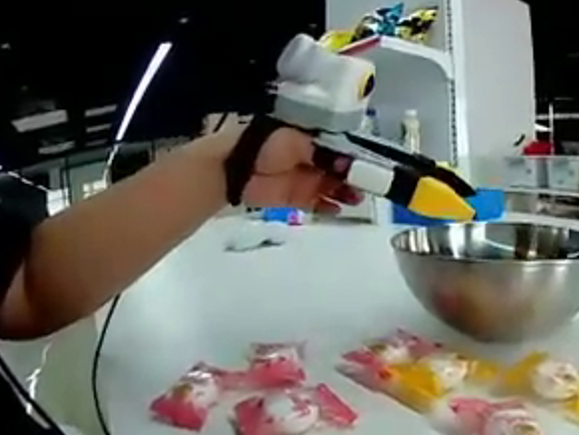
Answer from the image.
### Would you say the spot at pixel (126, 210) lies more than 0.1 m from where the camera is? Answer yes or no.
Yes.

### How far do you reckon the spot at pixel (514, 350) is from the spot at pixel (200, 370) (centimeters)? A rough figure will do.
From the spot at pixel (514, 350) to the spot at pixel (200, 370) it is 26 cm.

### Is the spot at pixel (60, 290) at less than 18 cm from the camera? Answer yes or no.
No.

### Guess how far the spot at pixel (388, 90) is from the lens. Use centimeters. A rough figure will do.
In camera coordinates, the spot at pixel (388, 90) has a depth of 142 cm.

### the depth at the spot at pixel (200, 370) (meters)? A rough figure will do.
The depth of the spot at pixel (200, 370) is 0.32 m.

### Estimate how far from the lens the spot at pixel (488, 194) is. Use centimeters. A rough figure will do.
Looking through the camera, the spot at pixel (488, 194) is about 107 cm away.

